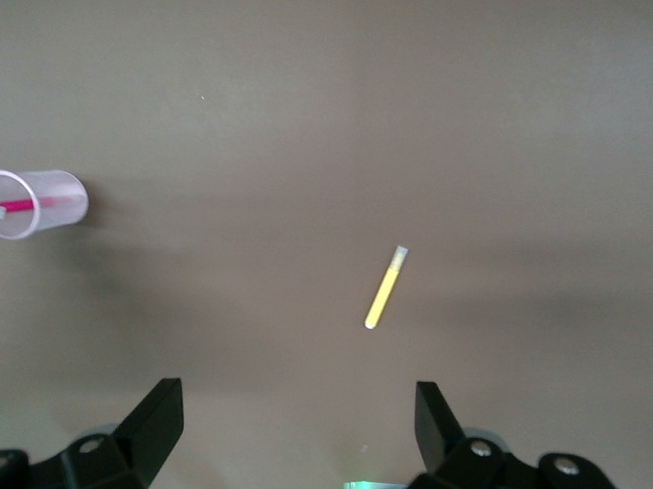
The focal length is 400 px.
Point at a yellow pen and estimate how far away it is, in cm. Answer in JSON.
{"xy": [393, 270], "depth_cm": 57.5}
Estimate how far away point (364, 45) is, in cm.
51.5
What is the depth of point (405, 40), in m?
0.508
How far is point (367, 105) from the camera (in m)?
0.531
